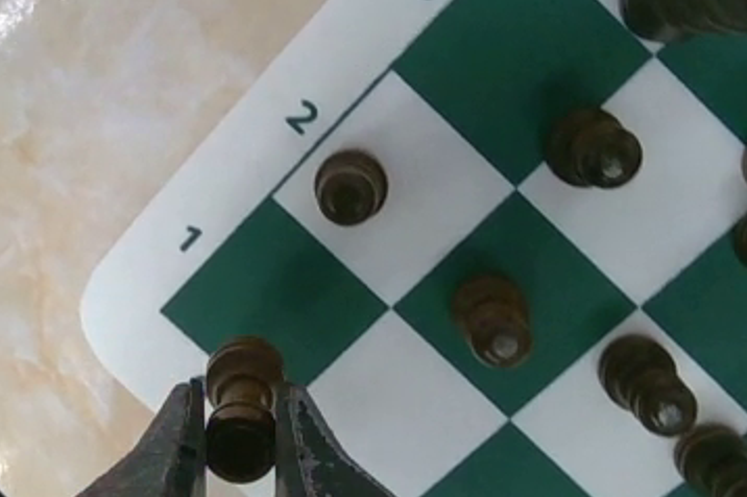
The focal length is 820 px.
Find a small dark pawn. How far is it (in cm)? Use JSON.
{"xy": [639, 379], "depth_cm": 16.1}
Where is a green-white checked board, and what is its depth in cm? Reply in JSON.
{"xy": [478, 28], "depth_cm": 16.6}
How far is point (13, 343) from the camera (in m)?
0.20
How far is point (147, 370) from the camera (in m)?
0.20
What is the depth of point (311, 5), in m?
0.17
